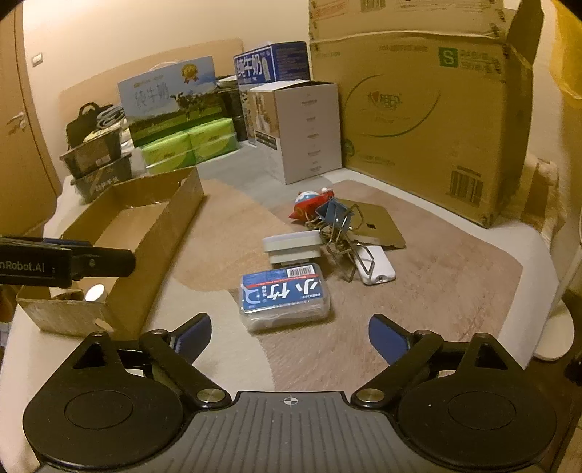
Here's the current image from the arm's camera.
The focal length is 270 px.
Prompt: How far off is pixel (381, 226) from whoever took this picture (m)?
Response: 0.343 m

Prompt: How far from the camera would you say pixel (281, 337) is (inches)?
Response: 9.9 in

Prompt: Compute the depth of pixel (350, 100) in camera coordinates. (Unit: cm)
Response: 44.2 cm

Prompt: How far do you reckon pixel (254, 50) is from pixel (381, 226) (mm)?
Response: 521 mm

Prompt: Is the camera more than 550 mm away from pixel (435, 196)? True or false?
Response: False

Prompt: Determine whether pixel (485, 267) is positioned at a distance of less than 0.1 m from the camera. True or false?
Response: False

